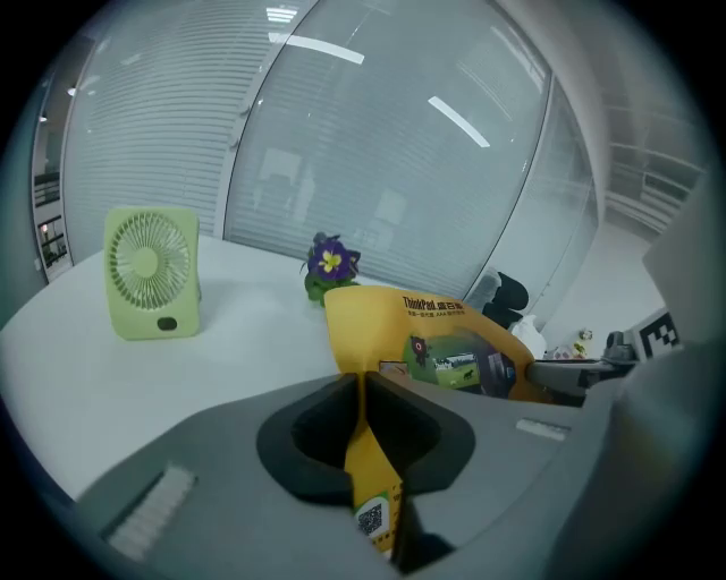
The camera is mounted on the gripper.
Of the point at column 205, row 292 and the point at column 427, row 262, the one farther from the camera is the point at column 427, row 262.
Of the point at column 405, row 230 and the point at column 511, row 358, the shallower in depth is the point at column 511, row 358.
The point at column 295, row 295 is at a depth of 0.34 m.
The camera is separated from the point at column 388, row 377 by 0.10 m.
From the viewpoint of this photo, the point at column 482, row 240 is 0.66 m away.
